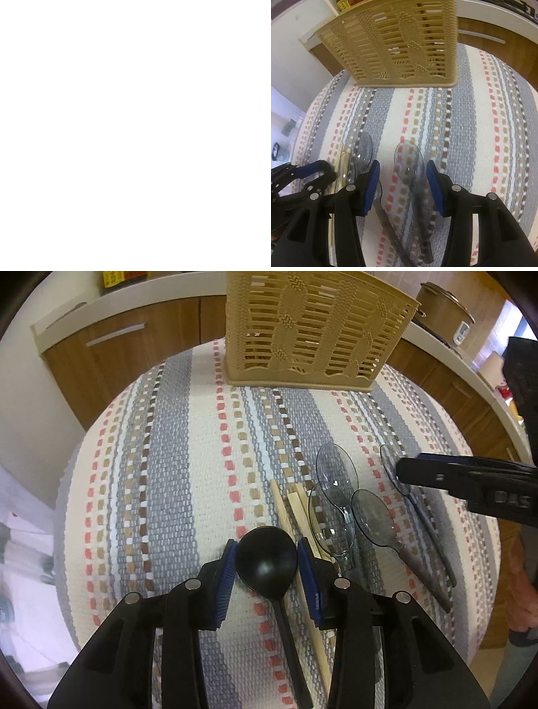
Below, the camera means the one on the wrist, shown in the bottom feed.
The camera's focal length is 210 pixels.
depth of point <128, 559>
Options: 2.4 inches | 4.4 inches | 8.2 inches
Answer: 4.4 inches
What distance separates the striped cloth at <174, 487> from the camera?
Options: 3.6 inches | 5.5 inches | 2.4 inches
Answer: 5.5 inches
Would you say the black spoon at <266, 562> or the beige slotted basket at <313, 328> is farther from the camera?
Options: the black spoon | the beige slotted basket
Answer: the beige slotted basket
What is the distance between the striped cloth at <174, 487> and the black spoon at <266, 562>, measured point to point?
Options: 1.6 inches | 3.3 inches | 0.4 inches | 0.8 inches
Answer: 3.3 inches
Checking: how far is point <193, 613> from my camera right now?
Options: 2.6 inches | 4.4 inches
Answer: 2.6 inches
Point <219, 572> vs point <406, 443>, which is nearer the lens?
Options: point <406, 443> | point <219, 572>
Answer: point <219, 572>
